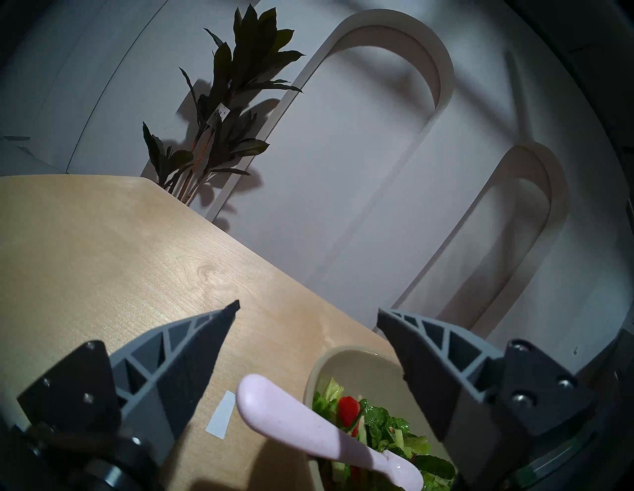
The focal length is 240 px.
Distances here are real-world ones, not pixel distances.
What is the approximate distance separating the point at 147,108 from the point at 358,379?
217.3 centimetres

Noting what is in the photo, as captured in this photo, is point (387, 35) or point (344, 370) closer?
point (344, 370)

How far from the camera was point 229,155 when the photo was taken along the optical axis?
1.336 m

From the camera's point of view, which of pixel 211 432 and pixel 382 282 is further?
pixel 382 282

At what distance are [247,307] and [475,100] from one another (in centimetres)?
190.2

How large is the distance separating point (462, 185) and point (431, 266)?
679 millimetres

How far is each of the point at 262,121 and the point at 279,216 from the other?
643mm

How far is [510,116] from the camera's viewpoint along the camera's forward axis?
1414mm

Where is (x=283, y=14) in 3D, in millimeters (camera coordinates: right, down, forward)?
(-204, -1469, 1275)

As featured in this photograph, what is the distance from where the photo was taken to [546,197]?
69.08 inches

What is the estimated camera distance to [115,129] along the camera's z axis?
5.187 ft

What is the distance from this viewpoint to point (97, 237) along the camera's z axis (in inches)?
9.61

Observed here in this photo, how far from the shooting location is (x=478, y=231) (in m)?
1.839

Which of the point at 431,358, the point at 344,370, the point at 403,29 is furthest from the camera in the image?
the point at 403,29

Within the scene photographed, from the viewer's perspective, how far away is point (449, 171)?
153.2 cm

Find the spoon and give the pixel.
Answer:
(302, 429)

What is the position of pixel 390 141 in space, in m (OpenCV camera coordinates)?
(0.526, -0.741, 1.631)

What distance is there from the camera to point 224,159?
134.6cm
